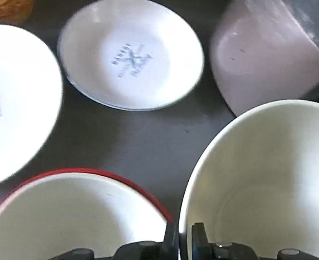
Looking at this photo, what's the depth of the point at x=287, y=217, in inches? It's roughly 8 in from the lens.
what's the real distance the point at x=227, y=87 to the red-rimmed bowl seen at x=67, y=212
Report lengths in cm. Around 23 cm, point to point.
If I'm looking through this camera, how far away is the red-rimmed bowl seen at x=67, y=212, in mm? It's 241 mm away.
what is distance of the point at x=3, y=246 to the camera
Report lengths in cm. Around 20 cm.
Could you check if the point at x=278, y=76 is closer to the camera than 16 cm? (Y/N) N
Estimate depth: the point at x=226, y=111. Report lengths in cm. Around 39 cm.
